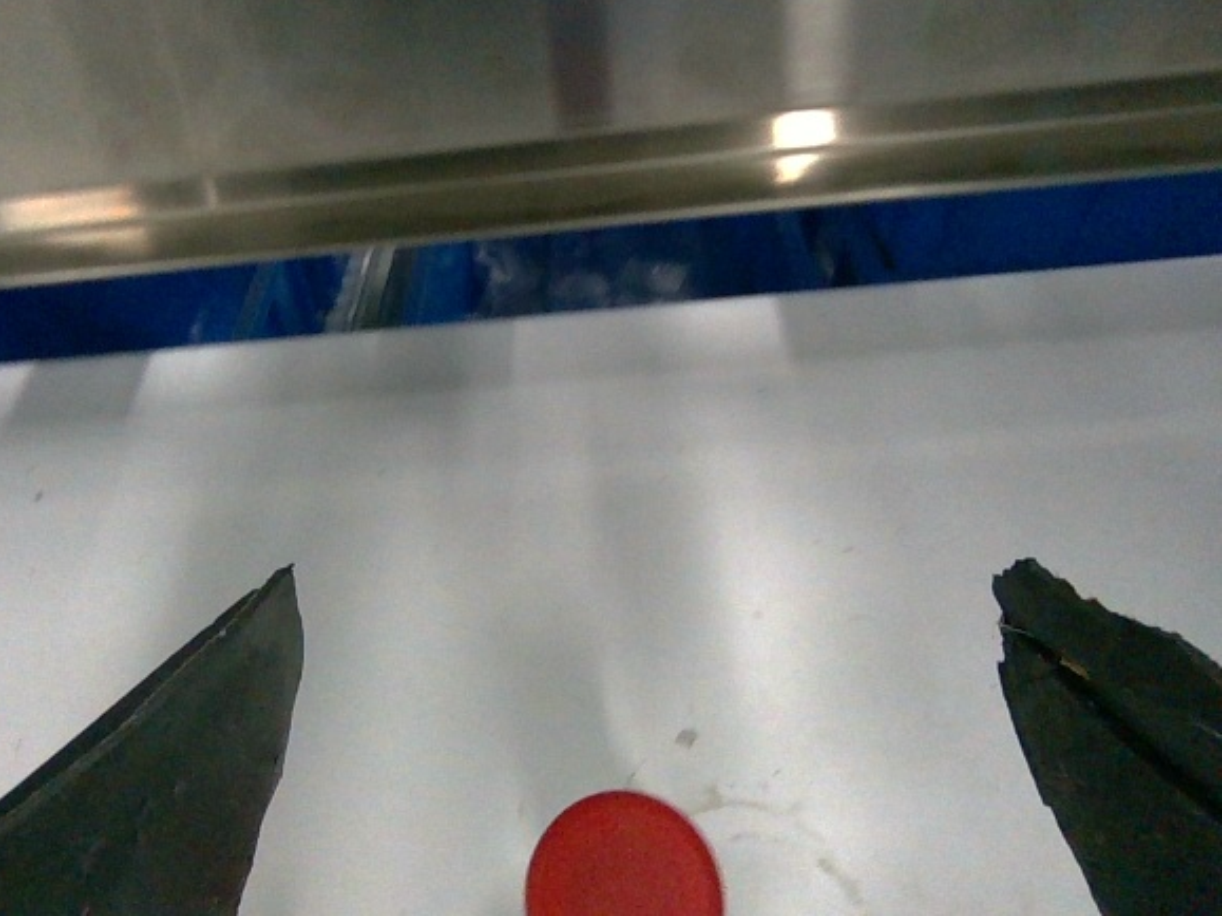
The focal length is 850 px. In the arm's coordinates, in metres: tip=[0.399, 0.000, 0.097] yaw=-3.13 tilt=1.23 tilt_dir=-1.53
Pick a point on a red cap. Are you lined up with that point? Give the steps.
Red cap: pixel (625, 860)
Spot straight below the gripper: (668, 822)
Error right in the image ~ -0.009 m
Error up in the image ~ -0.006 m
Image right, in the arm's axes = (cos(yaw), sin(yaw)) = (cos(-3.13), sin(-3.13)) = (-1.000, -0.012)
Image up, in the arm's axes = (-sin(yaw), cos(yaw)) = (0.012, -1.000)
Move = error right * image right + error up * image up = -0.009 * (-1.000, -0.012) + (-0.006) * (0.012, -1.000) = (0.009, 0.006) m
Goal = tip + move = (0.399, 0.000) + (0.009, 0.006) = (0.408, 0.006) m
Length of the move = sqrt(0.009**2 + 0.006**2) = 0.011 m
Lined up (within 0.02 m)? 0.011 < 0.02, so yes
